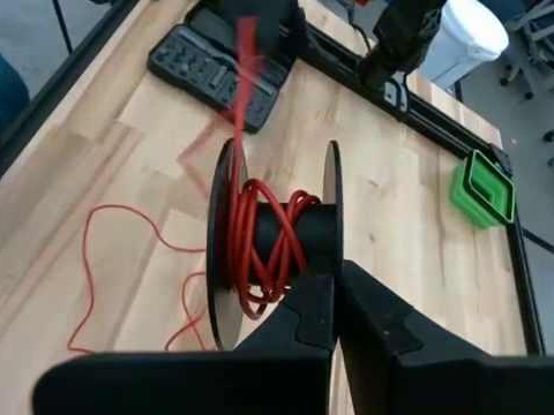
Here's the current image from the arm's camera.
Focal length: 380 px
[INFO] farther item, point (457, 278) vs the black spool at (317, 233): point (457, 278)
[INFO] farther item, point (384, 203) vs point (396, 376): point (384, 203)
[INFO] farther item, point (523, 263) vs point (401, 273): point (523, 263)
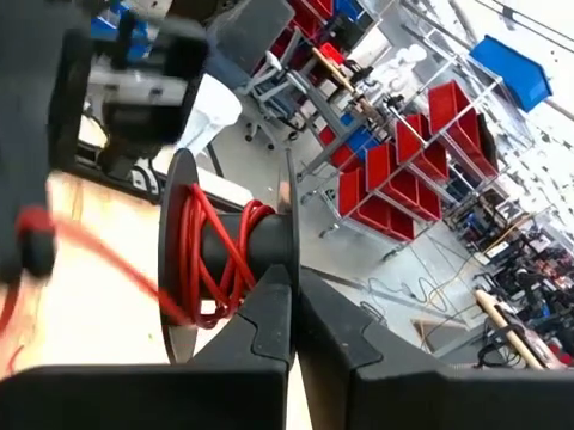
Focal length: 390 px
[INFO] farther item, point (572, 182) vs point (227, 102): point (572, 182)
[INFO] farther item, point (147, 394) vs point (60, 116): point (60, 116)
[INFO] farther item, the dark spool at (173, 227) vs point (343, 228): point (343, 228)
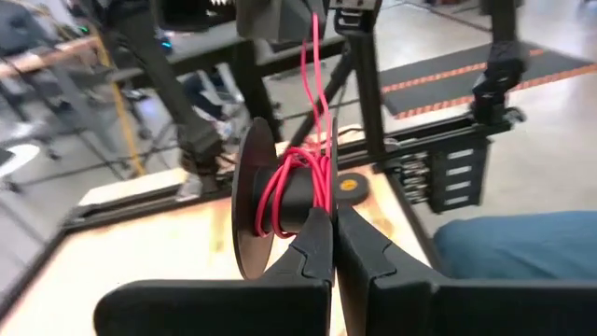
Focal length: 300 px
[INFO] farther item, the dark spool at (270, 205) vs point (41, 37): point (41, 37)
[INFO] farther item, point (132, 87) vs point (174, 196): point (132, 87)
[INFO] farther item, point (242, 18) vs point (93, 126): point (93, 126)
